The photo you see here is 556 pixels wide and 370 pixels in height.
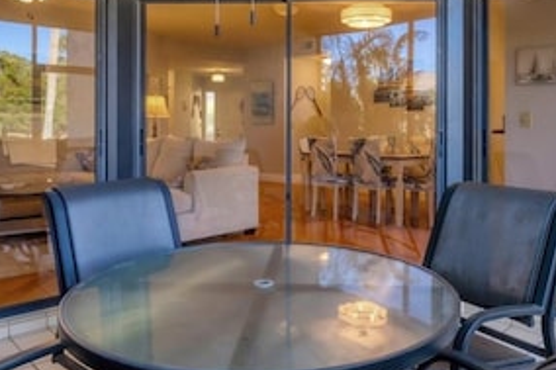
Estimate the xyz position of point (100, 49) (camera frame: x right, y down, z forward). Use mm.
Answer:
(-1174, -911, 3478)

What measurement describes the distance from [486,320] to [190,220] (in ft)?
11.5

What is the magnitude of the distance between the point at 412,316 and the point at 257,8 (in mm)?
2807

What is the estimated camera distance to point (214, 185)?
5003mm

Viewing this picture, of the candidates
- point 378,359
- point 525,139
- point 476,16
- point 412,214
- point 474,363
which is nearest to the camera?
point 378,359

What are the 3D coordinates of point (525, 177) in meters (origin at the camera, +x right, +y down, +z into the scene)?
(2.08, -0.08, 4.34)

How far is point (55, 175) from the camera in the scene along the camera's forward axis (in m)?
4.69

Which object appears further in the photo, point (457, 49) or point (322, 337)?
point (457, 49)

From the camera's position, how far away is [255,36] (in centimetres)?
634

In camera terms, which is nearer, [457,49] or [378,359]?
[378,359]

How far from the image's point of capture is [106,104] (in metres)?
3.53

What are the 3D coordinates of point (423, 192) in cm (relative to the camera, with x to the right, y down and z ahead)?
(140, 6, 502)

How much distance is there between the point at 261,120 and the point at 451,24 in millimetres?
4118

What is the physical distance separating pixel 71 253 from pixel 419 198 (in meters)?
3.88

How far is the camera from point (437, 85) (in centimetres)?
344

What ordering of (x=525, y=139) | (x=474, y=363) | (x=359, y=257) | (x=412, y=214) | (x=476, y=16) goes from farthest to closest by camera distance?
1. (x=412, y=214)
2. (x=525, y=139)
3. (x=476, y=16)
4. (x=359, y=257)
5. (x=474, y=363)

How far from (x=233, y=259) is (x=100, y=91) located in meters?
2.01

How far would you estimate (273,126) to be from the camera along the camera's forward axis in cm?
697

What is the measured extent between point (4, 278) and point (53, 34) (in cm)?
189

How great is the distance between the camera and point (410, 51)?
13.6 ft

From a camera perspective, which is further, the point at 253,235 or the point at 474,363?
the point at 253,235

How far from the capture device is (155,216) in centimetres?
228

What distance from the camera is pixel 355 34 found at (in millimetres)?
4756
